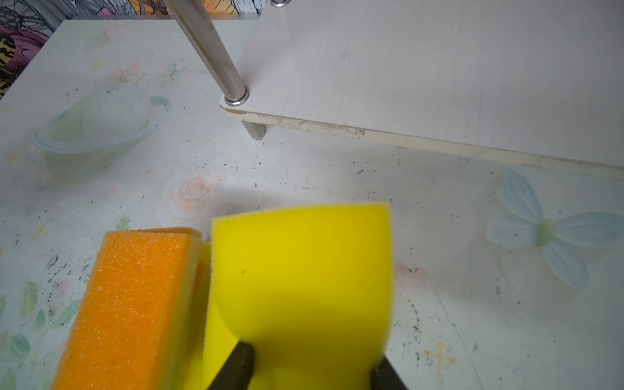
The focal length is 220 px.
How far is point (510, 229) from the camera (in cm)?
22.5
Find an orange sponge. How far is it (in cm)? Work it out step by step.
Location: (122, 350)
Endpoints: (81, 302), (187, 320)
Apparent size = √((187 − 81)² + (320 − 302)²) = 108 px
Physical size ≈ 7.4 cm
Depth = focal length × physical size ÷ apparent size = 220 × 7.4 ÷ 108 = 15.1 cm
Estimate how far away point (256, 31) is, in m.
0.29
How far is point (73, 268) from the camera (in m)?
0.29
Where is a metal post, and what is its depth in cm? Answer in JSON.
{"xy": [232, 90], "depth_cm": 23.7}
